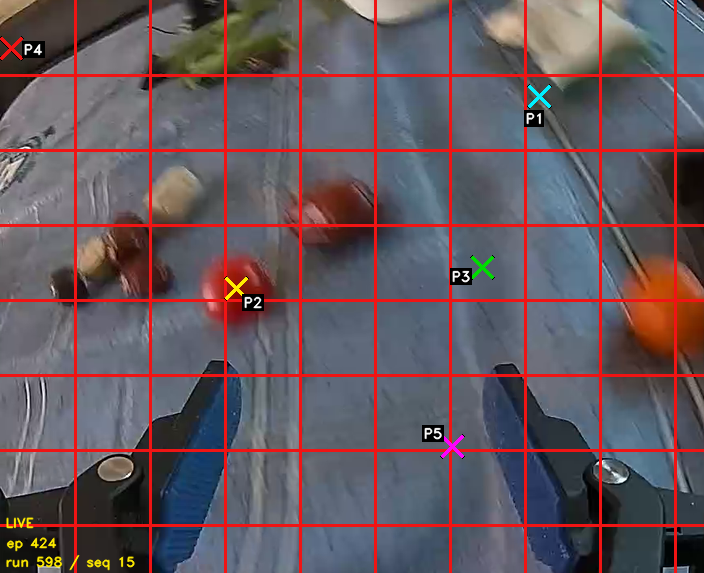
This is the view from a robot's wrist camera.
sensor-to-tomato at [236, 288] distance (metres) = 0.210
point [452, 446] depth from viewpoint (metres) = 0.162
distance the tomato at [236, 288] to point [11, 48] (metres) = 1.806
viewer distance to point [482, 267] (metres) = 0.200
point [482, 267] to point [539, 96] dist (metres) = 0.123
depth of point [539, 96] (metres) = 0.251
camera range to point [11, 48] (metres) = 1.314
